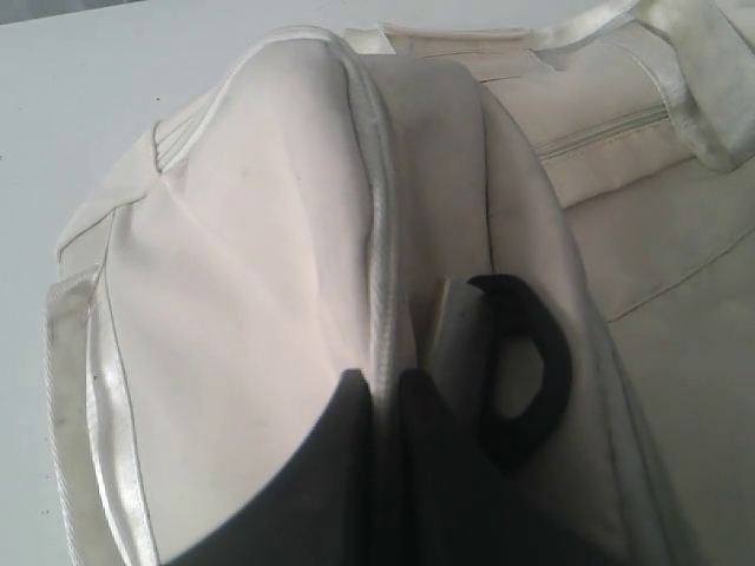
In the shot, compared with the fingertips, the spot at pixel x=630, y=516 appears lower.
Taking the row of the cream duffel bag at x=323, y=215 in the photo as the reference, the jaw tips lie below it.
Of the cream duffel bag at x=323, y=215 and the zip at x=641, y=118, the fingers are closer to the cream duffel bag.
